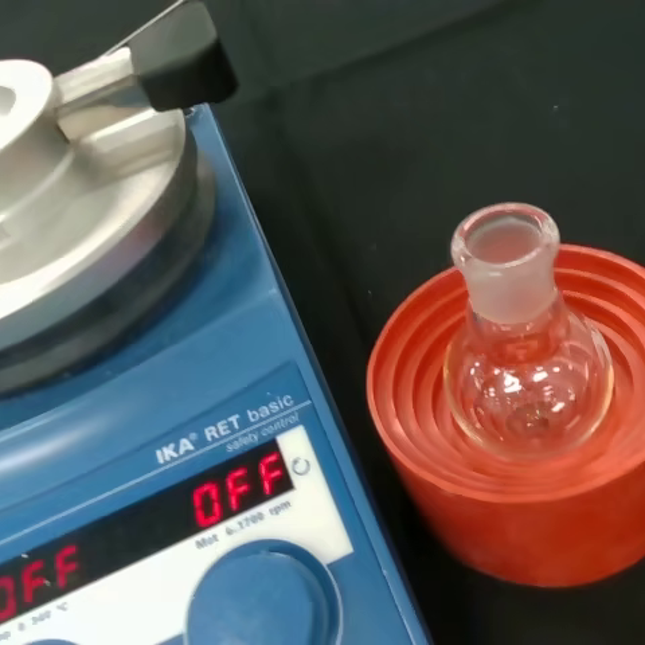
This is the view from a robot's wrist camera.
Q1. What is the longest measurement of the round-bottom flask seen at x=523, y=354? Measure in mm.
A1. 71 millimetres.

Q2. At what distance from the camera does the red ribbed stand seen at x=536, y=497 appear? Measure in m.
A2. 0.205 metres.

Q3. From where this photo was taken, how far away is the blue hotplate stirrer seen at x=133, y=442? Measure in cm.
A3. 24.1 centimetres.

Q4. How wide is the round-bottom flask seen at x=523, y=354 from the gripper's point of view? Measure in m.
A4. 0.039 metres.

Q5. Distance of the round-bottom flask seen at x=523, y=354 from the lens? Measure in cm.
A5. 22.2 centimetres.

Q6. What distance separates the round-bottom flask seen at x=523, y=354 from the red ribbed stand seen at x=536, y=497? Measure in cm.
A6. 3.9 centimetres.

